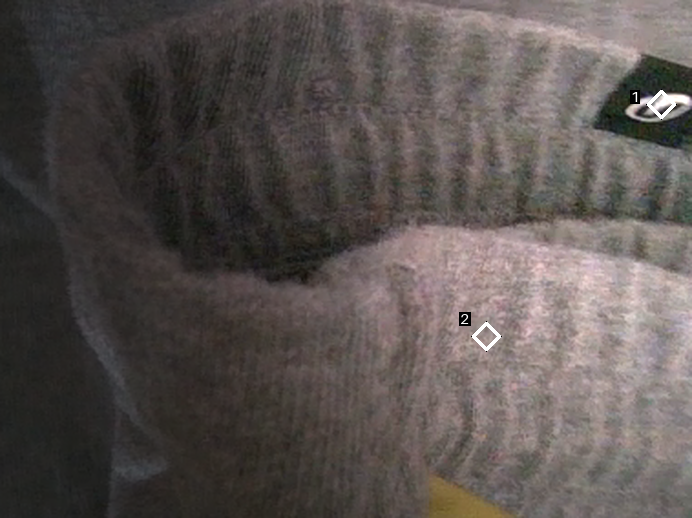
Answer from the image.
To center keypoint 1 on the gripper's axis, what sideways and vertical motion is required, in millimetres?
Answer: That's 57 millimetres to the right and 39 millimetres up.
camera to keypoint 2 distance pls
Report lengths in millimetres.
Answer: Close to 115 millimetres.
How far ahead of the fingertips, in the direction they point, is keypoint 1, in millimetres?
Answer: I'd say 58 millimetres.
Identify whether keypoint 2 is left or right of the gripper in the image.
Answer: Should be right.
